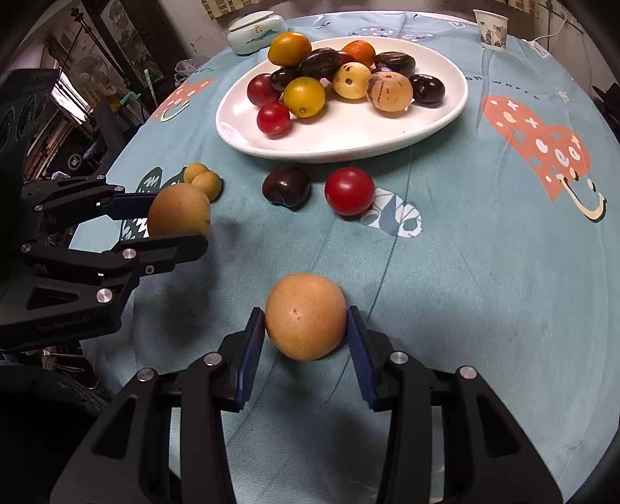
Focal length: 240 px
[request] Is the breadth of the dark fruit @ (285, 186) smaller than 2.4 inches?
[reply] yes
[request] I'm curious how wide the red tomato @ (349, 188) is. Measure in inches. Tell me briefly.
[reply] In reality, the red tomato @ (349, 188) is 1.2 inches wide.
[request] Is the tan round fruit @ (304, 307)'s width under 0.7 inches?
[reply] no
